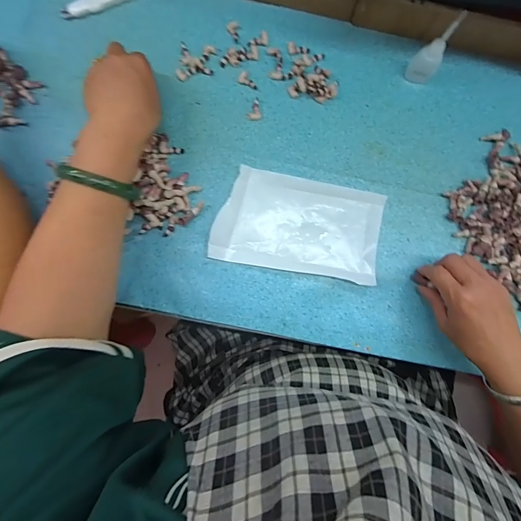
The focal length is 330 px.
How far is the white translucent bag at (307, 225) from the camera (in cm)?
40.3
